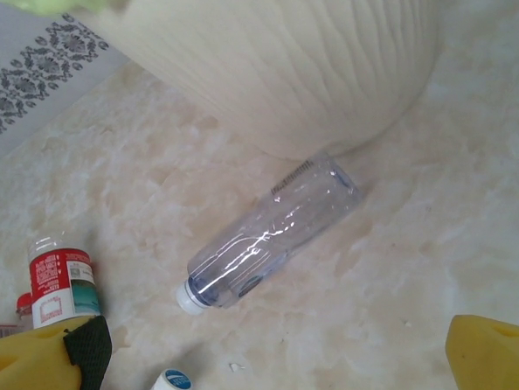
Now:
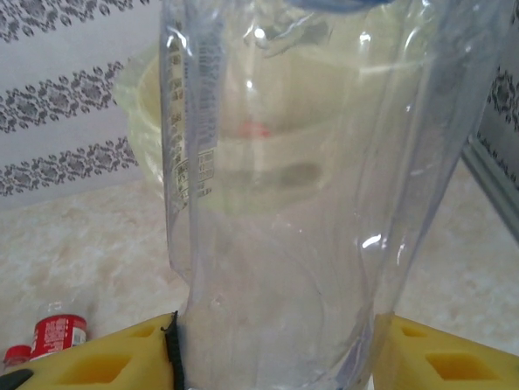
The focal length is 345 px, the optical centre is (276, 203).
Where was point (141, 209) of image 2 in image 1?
[114, 112]
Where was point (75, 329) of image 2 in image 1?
[70, 263]
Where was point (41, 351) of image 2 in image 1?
[38, 295]
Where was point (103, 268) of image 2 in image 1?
[93, 191]
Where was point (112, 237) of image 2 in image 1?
[93, 154]
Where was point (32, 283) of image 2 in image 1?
[35, 228]
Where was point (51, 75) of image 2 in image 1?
out of view
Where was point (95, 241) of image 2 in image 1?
[78, 165]
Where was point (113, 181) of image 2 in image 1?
[77, 93]
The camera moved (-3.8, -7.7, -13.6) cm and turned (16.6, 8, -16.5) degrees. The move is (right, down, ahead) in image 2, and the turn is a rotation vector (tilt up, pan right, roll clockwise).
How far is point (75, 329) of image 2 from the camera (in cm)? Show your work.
Same point in image 1: (70, 263)
Lens distortion: small
With the camera's turn undone = (70, 263) rotated by (-16.6, -8, 16.5) degrees = (-48, 302)
Disparity in x = -48 - 75 = -123 px
Pixels from centre = -48 - 276 = -324 px
Depth = (focal length · move right - pixels from centre · move ahead) / disparity = (345 · (-3.8) - (-324) · (-13.6)) / (-123) = (-1311 - 4406.4) / (-123) = -5717.4 / (-123) = 46.5 cm
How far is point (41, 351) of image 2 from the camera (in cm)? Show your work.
Same point in image 1: (38, 295)
Lens distortion: small
With the camera's turn undone = (38, 295) rotated by (-16.6, -8, 16.5) degrees = (-110, 332)
Disparity in x = -110 - 41 = -151 px
Pixels from centre = -110 - 276 = -386 px
Depth = (focal length · move right - pixels from centre · move ahead) / disparity = (345 · (-3.8) - (-386) · (-13.6)) / (-151) = (-1311 - 5249.6) / (-151) = -6560.6 / (-151) = 43.4 cm
